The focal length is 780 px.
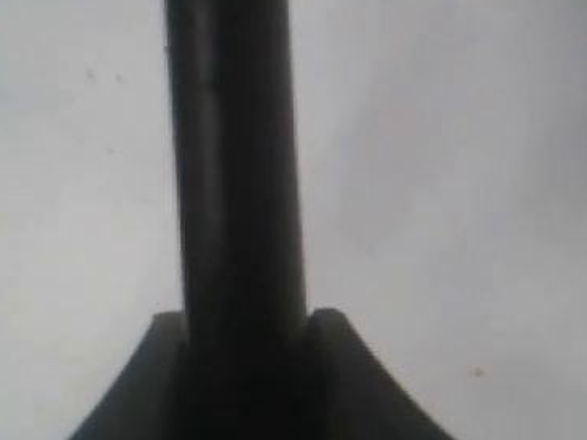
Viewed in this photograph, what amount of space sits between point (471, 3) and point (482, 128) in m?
0.022

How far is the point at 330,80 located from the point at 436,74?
17 millimetres

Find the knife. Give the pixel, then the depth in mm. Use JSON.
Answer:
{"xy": [238, 174], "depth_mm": 94}

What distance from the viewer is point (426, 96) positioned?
13.4 cm

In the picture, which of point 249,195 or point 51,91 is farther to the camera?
point 51,91

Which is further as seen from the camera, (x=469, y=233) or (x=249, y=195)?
(x=469, y=233)

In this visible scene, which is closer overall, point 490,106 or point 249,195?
point 249,195

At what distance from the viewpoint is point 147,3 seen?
0.407 feet

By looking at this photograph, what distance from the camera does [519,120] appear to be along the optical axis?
0.448 ft

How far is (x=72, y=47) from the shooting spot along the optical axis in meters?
0.128

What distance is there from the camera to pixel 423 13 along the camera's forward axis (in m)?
0.126

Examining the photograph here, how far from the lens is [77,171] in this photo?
14.1cm

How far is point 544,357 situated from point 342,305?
0.143ft

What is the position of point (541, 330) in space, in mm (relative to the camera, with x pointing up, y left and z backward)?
(-22, -49, -163)

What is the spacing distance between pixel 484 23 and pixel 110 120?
2.52 inches

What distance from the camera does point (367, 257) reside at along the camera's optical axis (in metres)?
0.153

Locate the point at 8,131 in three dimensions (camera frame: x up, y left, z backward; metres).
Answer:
(0.016, 0.050, -0.136)

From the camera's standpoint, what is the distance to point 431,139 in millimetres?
138
